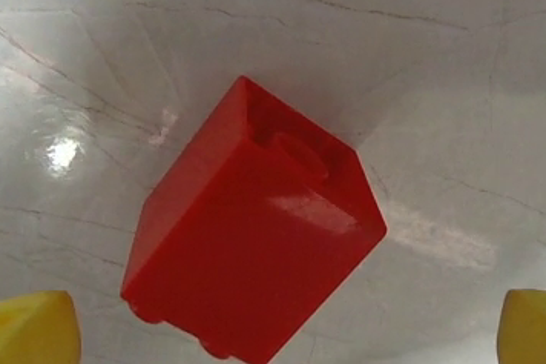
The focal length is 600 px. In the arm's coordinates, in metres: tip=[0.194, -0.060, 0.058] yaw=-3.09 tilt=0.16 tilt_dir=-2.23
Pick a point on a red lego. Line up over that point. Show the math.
Red lego: at (263, 217)
Going straight down, the gripper lands at: (278, 271)
Error right in the image ~ -0.002 m
Error up in the image ~ 0.011 m
Image right, in the arm's axes = (cos(yaw), sin(yaw)) = (cos(-3.09), sin(-3.09)) = (-0.999, -0.052)
Image up, in the arm's axes = (-sin(yaw), cos(yaw)) = (0.052, -0.999)
Move = error right * image right + error up * image up = -0.002 * (-0.999, -0.052) + 0.011 * (0.052, -0.999) = (0.003, -0.011) m
Target = tip + move = (0.194, -0.060) + (0.003, -0.011) = (0.197, -0.071) m
Distance to move = sqrt(0.003**2 + (-0.011)**2) = 0.011 m
Lined up already (within 0.02 m)? 0.011 < 0.02, so yes
